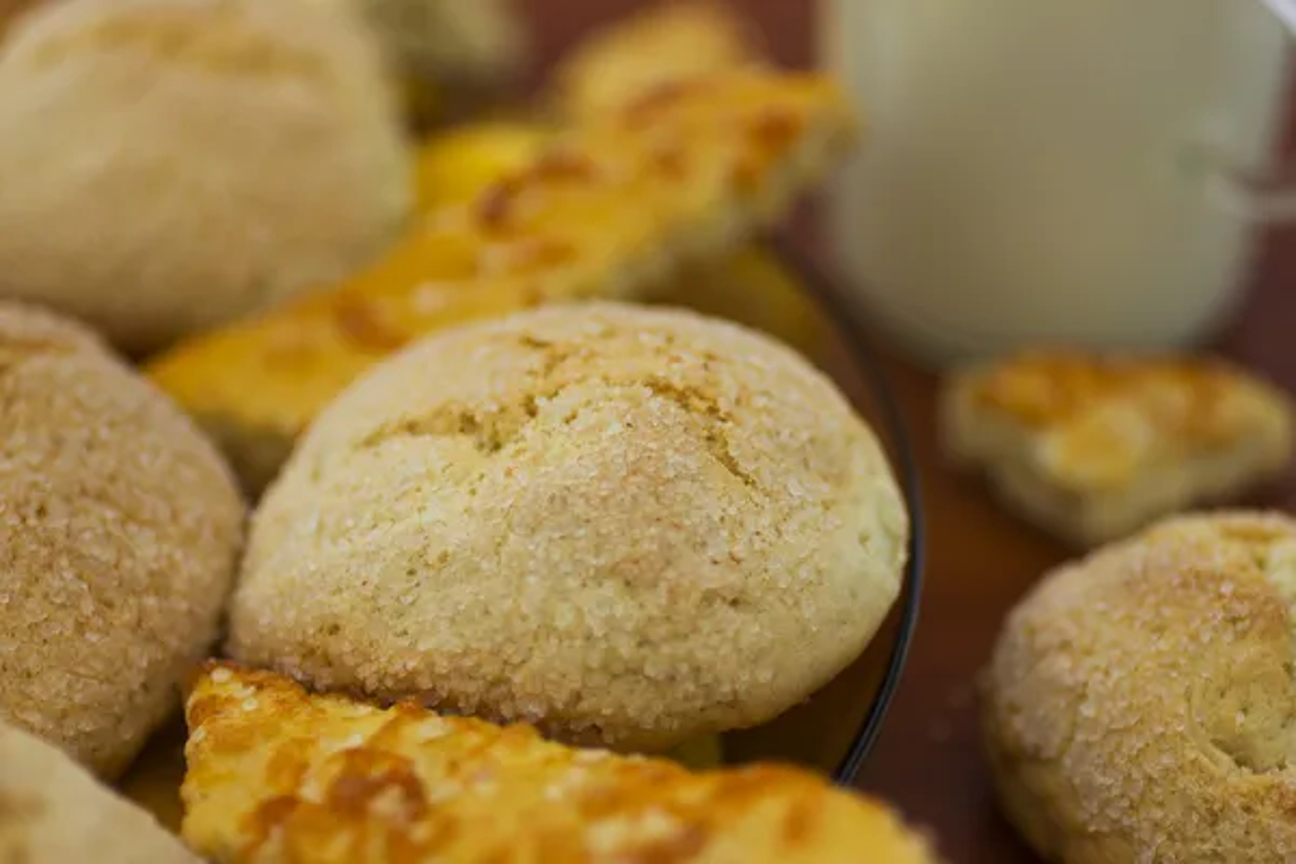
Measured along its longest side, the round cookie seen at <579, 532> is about seven centimetres.
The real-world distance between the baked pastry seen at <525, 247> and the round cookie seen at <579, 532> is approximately eight centimetres.
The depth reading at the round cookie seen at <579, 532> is twenty-three centimetres.
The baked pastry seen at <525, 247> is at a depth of thirty centimetres.
